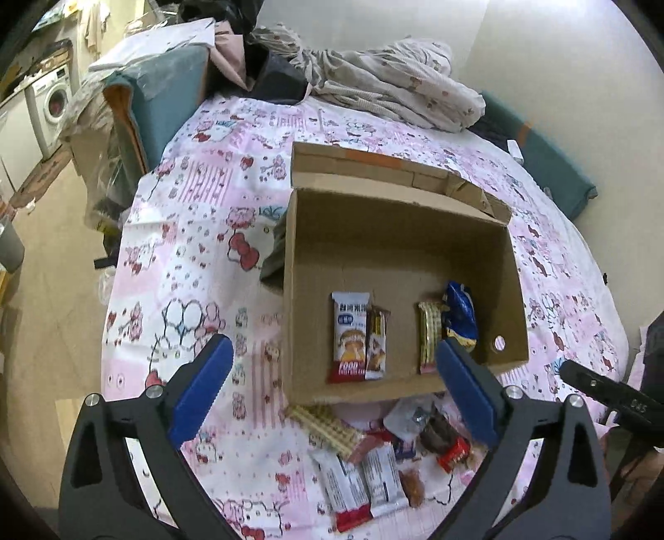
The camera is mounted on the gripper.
Input: What's the depth to the cardboard box located at (x=399, y=249), in mm? Digits only.
Output: 345
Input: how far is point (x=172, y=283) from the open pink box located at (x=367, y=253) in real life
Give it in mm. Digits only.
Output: open pink box not visible
